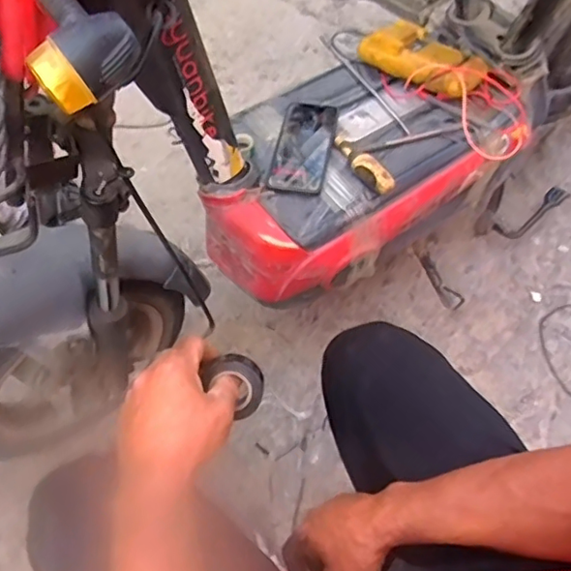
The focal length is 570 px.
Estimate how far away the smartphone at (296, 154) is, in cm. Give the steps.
Opposite edges: (314, 104), (290, 193)
Physical size parallel to the image plane ≈ 13.2 cm
Size in pixels = √((314 − 290)² + (193 − 104)²) = 92 px
Depth = focal length × physical size ÷ size in pixels = 570 × 13.2 ÷ 92 = 81.8 cm
